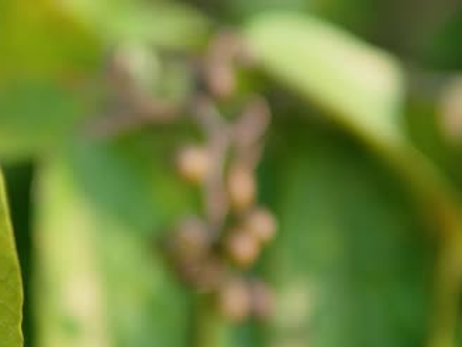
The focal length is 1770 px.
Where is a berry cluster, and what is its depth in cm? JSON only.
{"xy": [209, 169], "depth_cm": 24.6}
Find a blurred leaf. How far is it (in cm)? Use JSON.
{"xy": [333, 72], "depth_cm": 26.6}
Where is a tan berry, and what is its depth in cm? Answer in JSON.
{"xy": [241, 188], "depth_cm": 24.2}
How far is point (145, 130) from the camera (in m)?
0.262
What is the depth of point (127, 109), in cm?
26.1
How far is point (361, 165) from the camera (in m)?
0.277
